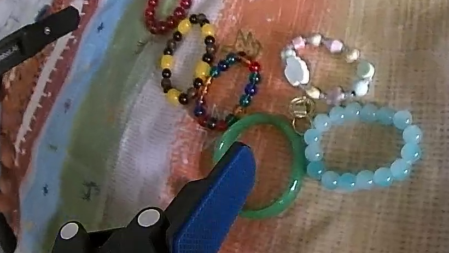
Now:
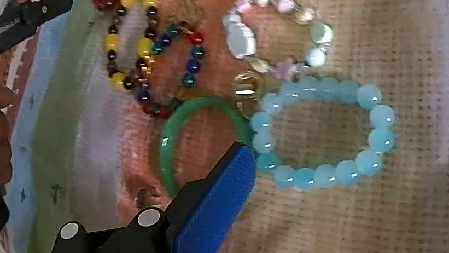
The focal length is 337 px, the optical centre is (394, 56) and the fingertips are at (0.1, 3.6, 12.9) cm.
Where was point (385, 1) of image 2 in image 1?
[417, 48]
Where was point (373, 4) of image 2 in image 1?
[407, 49]
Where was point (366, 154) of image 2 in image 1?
[399, 163]
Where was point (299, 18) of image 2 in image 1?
[348, 57]
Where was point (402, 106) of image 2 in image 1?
[428, 128]
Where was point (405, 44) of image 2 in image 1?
[431, 81]
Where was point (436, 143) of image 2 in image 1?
out of view
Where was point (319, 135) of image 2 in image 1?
[359, 149]
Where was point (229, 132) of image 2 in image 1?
[282, 144]
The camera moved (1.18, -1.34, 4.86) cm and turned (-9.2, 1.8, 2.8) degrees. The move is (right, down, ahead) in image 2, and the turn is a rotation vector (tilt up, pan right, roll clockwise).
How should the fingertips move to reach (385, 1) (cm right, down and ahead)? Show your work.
Match in image 1: (417, 48)
Lens distortion: small
With the camera's turn undone = (417, 48) rotated by (9.2, -1.8, -2.8) degrees = (405, -8)
Disparity in x = 405 - 385 = 20 px
Pixels from centre = 405 - 394 = 11 px
Depth = (focal length * move right - pixels from centre * move ahead) / disparity = (337 * 1.18 - 11 * 4.86) / 20 = (397.66 - 53.46) / 20 = 344.2 / 20 = 17.2 cm
Right of the camera = (x - centre x) * depth / focal length = (385 - 394) * 17.2 / 337 = -0.5 cm
Down from the camera = (y - centre y) * depth / focal length = (1 - 56) * 17.2 / 337 = -2.8 cm
From the fingertips = (right, down, depth) - fingertips = (-0.5, -2.8, 17.2) - (0.1, 3.6, 12.9) = (-0.6, -6.4, 4.3) cm
Between the fingers? no
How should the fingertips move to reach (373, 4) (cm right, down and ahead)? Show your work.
Match in image 1: (407, 49)
Lens distortion: small
With the camera's turn undone = (407, 49) rotated by (9.2, -1.8, -2.8) degrees = (395, -6)
Disparity in x = 395 - 373 = 22 px
Pixels from centre = 395 - 394 = 1 px
Depth = (focal length * move right - pixels from centre * move ahead) / disparity = (337 * 1.18 - 1 * 4.86) / 22 = (397.66 - 4.86) / 22 = 392.8 / 22 = 17.9 cm
Right of the camera = (x - centre x) * depth / focal length = (373 - 394) * 17.9 / 337 = -1.1 cm
Down from the camera = (y - centre y) * depth / focal length = (4 - 56) * 17.9 / 337 = -2.8 cm
From the fingertips = (right, down, depth) - fingertips = (-1.1, -2.8, 17.9) - (0.1, 3.6, 12.9) = (-1.2, -6.4, 5.0) cm
Between the fingers? no
